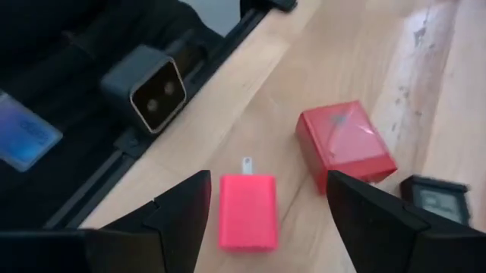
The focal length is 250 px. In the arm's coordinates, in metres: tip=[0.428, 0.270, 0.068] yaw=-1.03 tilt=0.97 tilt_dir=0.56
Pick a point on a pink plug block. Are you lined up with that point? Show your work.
Pink plug block: at (248, 211)
Going straight down, the gripper lands at: (266, 198)
Offset right in the picture ≈ -0.009 m
Offset up in the picture ≈ -0.006 m
Picture right, in the arm's axes = (cos(yaw), sin(yaw)) = (cos(-1.03), sin(-1.03)) = (0.515, -0.857)
Picture up, in the arm's axes = (-sin(yaw), cos(yaw)) = (0.857, 0.515)
Move = offset right * picture right + offset up * picture up = -0.009 * (0.515, -0.857) + (-0.006) * (0.857, 0.515) = (-0.010, 0.005) m
Target = tip + move = (0.428, 0.270) + (-0.010, 0.005) = (0.418, 0.275) m
Length of the move = sqrt((-0.010)^2 + 0.005^2) = 0.011 m
Lined up (within 0.02 m)? 0.011 < 0.02, so yes
